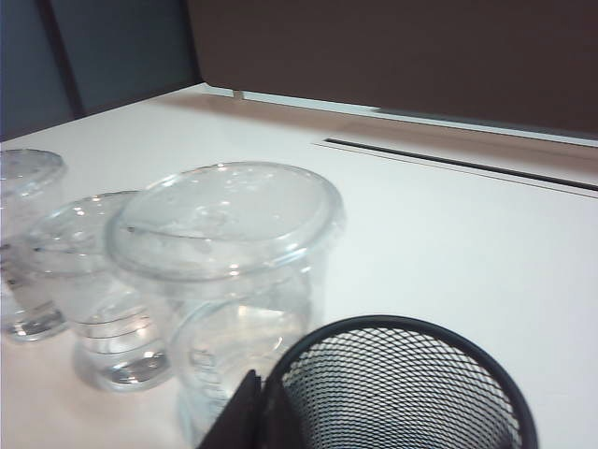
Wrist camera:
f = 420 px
[request] depth check: the spot at (x=434, y=248) vs the spot at (x=366, y=435), which is farther
[reply] The spot at (x=434, y=248)
[request] What's the depth to the spot at (x=156, y=236)?
[reply] Approx. 162 mm
[request] camera distance: the spot at (x=124, y=363) less than the spot at (x=123, y=170)?
[reply] Yes
